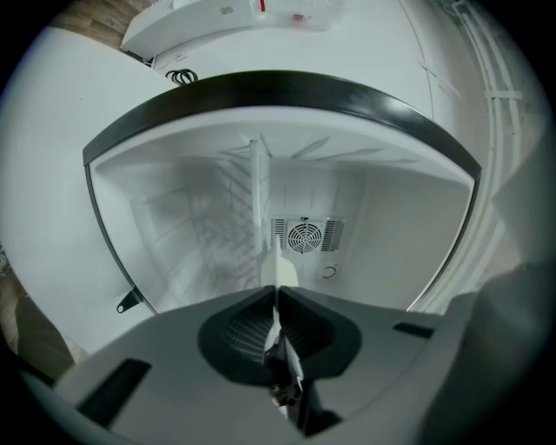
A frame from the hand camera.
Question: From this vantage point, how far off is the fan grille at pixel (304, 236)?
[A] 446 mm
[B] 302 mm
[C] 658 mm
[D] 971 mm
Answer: B

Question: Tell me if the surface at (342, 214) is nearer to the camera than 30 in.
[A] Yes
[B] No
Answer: A

